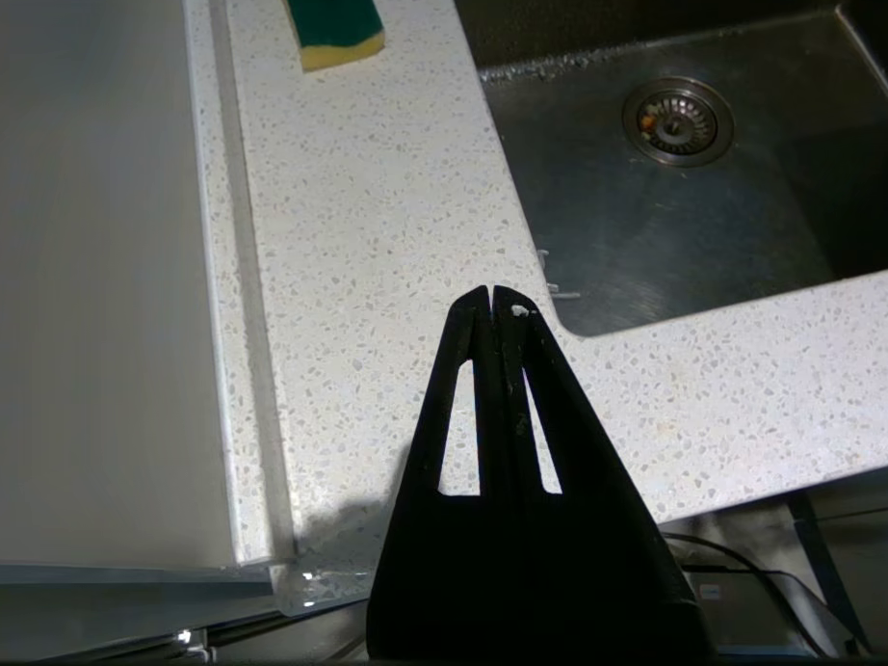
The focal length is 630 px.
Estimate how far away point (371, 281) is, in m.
0.341
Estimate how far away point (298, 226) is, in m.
0.352
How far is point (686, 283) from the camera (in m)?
0.582
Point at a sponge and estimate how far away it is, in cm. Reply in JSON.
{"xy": [336, 21], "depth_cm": 38.3}
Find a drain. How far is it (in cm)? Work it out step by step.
Position in the image: (674, 115)
Edges: (623, 121), (732, 121)
Apparent span = 732 - 623 = 109 px
Actual span ~ 11.4 cm
Distance = focal length * actual span / apparent span = 630 * 11.4 / 109 = 65.9 cm
